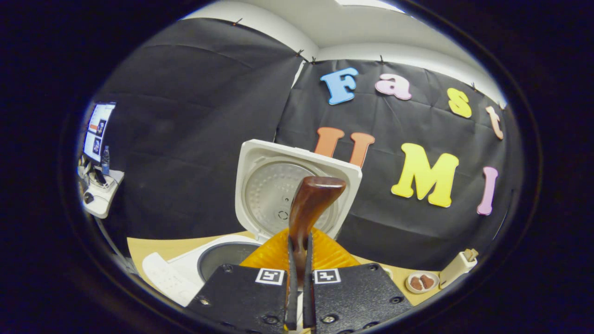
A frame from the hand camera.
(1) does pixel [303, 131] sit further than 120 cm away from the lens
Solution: no
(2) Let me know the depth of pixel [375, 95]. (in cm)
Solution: 67.0
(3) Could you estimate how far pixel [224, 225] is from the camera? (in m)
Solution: 0.769
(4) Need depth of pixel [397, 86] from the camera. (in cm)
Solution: 59.2
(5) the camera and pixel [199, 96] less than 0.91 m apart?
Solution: yes
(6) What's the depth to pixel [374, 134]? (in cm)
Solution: 66.2
